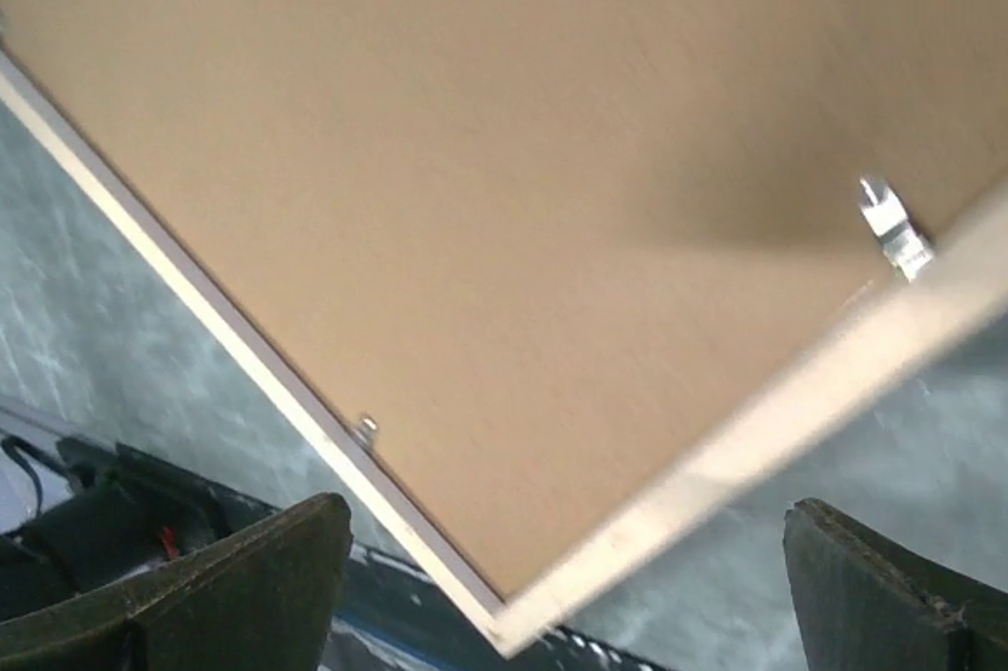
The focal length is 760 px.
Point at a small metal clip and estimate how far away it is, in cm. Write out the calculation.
Position in the image: (906, 247)
Endpoints: (860, 180), (920, 268)
Apparent span = √((920 - 860)² + (268 - 180)²) = 107 px
Actual span ≈ 2.2 cm
Distance from the camera = focal length · actual span / apparent span = 760 · 2.2 / 107 = 15.6 cm
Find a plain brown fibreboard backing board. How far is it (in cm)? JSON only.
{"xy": [508, 195], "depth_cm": 20.7}
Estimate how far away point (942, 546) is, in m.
0.192
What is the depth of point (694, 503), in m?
0.218
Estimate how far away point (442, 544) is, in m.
0.300
